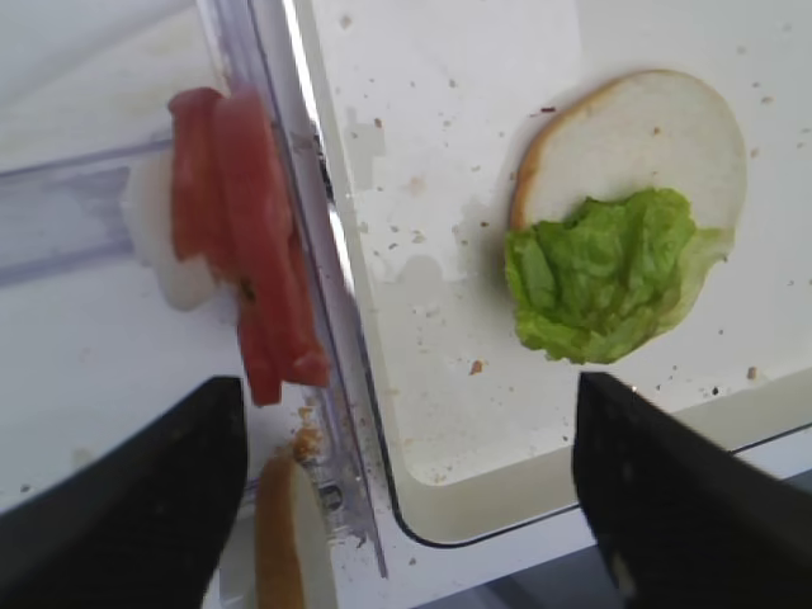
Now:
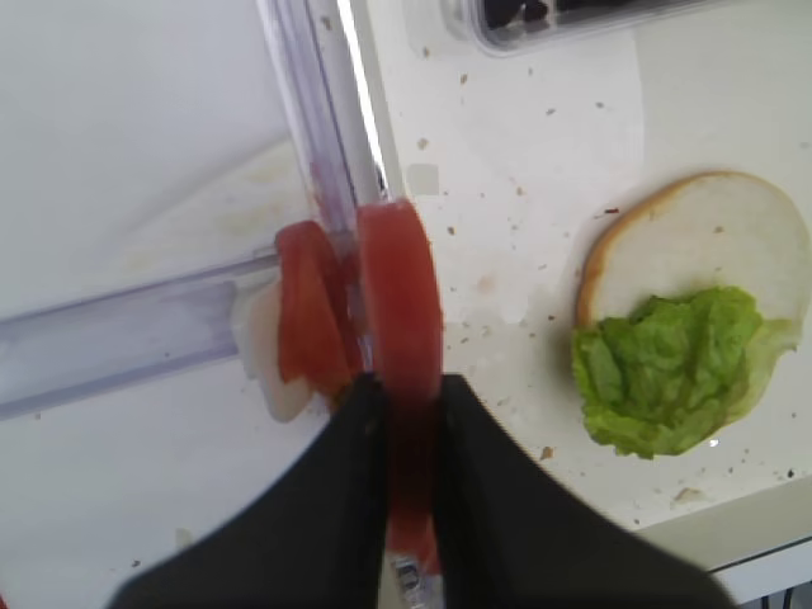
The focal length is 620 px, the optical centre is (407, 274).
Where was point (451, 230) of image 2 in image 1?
[377, 122]
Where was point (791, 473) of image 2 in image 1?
[715, 391]
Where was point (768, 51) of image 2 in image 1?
out of view
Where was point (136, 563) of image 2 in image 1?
[25, 488]
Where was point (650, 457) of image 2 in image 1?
[581, 362]
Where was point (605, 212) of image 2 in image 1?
[542, 111]
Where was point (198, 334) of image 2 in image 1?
[92, 231]
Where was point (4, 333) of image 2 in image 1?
out of view
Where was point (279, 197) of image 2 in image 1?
[183, 73]
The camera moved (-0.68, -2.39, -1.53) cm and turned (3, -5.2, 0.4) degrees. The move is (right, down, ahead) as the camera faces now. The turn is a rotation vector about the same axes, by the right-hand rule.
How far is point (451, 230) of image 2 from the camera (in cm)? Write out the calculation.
Same point in image 1: (377, 122)
Lens distortion: small
With the camera's turn undone = (377, 122) rotated by (-3, 5.2, -0.4) degrees = (432, 156)
Parallax in y = 156 - 230 = -74 px
Pixels from centre = 156 - 274 = -118 px
Depth = (focal length * move down - pixels from centre * move ahead) / parallax = (620 * (-2.39) - (-118) * (-1.53)) / (-74) = (-1481.8 - 180.54) / (-74) = -1662.34 / (-74) = 22.5 cm
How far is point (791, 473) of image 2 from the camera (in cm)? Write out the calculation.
Same point in image 1: (715, 391)
Lens distortion: small
With the camera's turn undone = (715, 391) rotated by (-3, 5.2, -0.4) degrees = (794, 430)
Parallax in y = 430 - 473 = -43 px
Pixels from centre = 430 - 274 = 156 px
Depth = (focal length * move down - pixels from centre * move ahead) / parallax = (620 * (-2.39) - 156 * (-1.53)) / (-43) = (-1481.8 - (-238.68)) / (-43) = -1243.12 / (-43) = 28.9 cm
